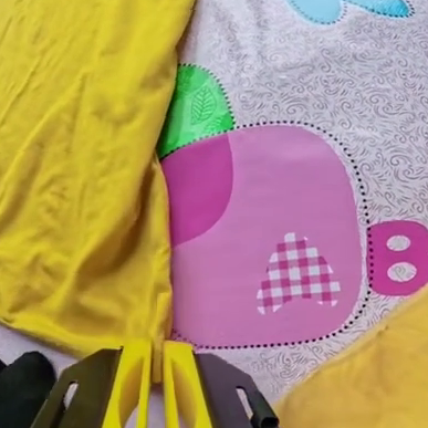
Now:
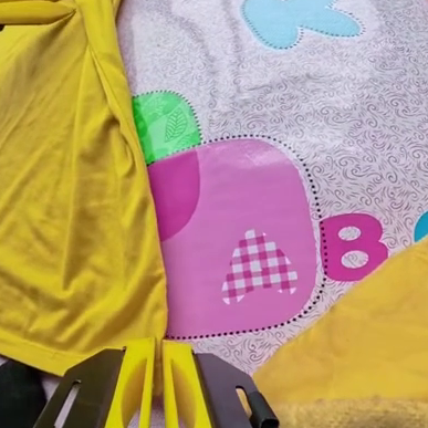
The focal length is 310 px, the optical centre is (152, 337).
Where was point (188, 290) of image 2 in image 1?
[219, 296]
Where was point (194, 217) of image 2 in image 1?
[226, 213]
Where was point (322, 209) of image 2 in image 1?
[370, 213]
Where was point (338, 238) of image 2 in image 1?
[386, 247]
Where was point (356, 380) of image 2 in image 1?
[403, 425]
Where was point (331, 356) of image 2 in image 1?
[377, 391]
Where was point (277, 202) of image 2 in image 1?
[321, 202]
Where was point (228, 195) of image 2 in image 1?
[265, 190]
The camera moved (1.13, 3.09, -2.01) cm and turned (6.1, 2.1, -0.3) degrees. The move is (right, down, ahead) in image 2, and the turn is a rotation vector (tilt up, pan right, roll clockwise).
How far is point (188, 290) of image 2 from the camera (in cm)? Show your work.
In image 1: (219, 296)
Lens distortion: small
Corrected for the turn = (219, 296) rotated by (-6.1, -2.1, 0.3) degrees = (207, 330)
Shift in y = 330 - 290 = 40 px
Pixels from centre = 330 - 337 = -7 px
Depth = (focal length × move down - pixels from centre × move ahead) / shift = (310 × 3.09 - (-7) × (-2.01)) / 40 = (957.9 - 14.07) / 40 = 943.83 / 40 = 23.6 cm
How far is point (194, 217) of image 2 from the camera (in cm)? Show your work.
In image 1: (226, 213)
Lens distortion: too large to triangulate
Estimated depth ≈ 23.0 cm
